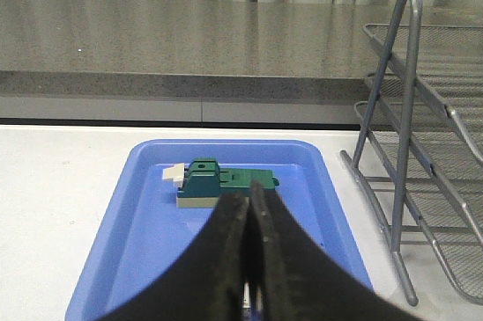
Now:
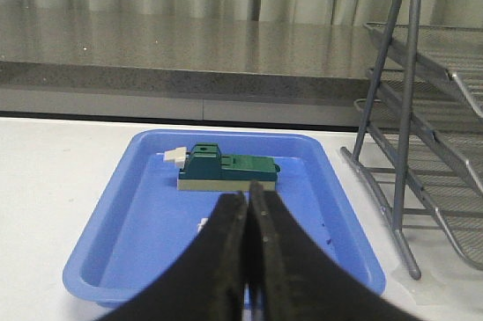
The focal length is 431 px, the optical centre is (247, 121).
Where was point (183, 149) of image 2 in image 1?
[182, 165]
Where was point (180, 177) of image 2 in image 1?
[178, 195]
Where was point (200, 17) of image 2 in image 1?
out of view
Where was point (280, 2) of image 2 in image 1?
out of view
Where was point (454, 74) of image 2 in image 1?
[452, 111]
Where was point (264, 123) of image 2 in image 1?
[264, 123]
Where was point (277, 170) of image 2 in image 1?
[275, 184]
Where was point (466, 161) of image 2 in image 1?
[463, 204]
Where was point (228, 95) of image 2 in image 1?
[226, 97]
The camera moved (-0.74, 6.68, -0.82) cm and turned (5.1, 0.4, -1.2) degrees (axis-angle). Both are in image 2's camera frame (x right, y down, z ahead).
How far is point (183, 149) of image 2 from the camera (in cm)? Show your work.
Same point in image 1: (182, 165)
Lens distortion: small
Corrected for the turn = (182, 165) rotated by (-5.1, -0.4, 1.2) degrees = (177, 203)
Shift in y = 203 - 149 = 54 px
Pixels from centre = 203 - 121 = 82 px
Depth = (focal length × move down - pixels from centre × move ahead) / shift = (431 × 6.68 - 82 × (-0.82)) / 54 = (2879.08 - (-67.24)) / 54 = 2946.32 / 54 = 54.6 cm
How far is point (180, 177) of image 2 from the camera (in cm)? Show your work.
Same point in image 1: (178, 195)
Lens distortion: small
Corrected for the turn = (178, 195) rotated by (-5.1, -0.4, 1.2) degrees = (172, 234)
Shift in y = 234 - 177 = 57 px
Pixels from centre = 234 - 121 = 113 px
Depth = (focal length × move down - pixels from centre × move ahead) / shift = (431 × 6.68 - 113 × (-0.82)) / 57 = (2879.08 - (-92.66)) / 57 = 2971.74 / 57 = 52.1 cm
